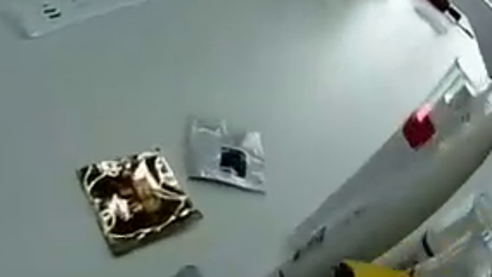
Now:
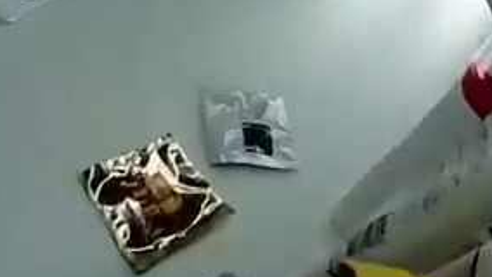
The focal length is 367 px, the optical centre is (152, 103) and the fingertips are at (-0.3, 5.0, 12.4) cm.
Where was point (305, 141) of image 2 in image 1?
[277, 171]
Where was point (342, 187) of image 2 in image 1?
[303, 214]
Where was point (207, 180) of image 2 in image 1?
[183, 190]
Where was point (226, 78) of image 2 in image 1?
[214, 109]
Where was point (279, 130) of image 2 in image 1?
[253, 158]
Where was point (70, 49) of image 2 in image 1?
[82, 68]
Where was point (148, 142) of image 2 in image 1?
[139, 152]
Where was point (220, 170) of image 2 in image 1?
[197, 183]
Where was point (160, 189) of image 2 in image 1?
[144, 191]
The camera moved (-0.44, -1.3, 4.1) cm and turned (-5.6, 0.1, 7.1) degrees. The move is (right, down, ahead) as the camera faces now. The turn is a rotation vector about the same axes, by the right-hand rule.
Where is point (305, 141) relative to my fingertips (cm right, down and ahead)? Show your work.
Match in image 1: (277, 171)
Lens distortion: too large to triangulate
Estimated depth ≈ 23.7 cm
Right of the camera ≈ 10.6 cm
Down from the camera ≈ 2.6 cm
From the fingertips = (right, down, depth) - fingertips = (10.6, 2.6, 23.7) - (-0.3, 5.0, 12.4) = (10.9, -2.4, 11.3) cm
If I closed now, would that point be between the fingertips? no
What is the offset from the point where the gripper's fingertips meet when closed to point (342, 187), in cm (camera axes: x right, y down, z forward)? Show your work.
Match in image 1: (303, 214)
Lens distortion: too large to triangulate
Estimated depth ≈ 21.6 cm
Right of the camera ≈ 12.6 cm
Down from the camera ≈ 5.6 cm
From the fingertips = (right, down, depth) - fingertips = (12.6, 5.6, 21.6) - (-0.3, 5.0, 12.4) = (12.9, 0.6, 9.2) cm
If I closed now, would that point be between the fingertips? no
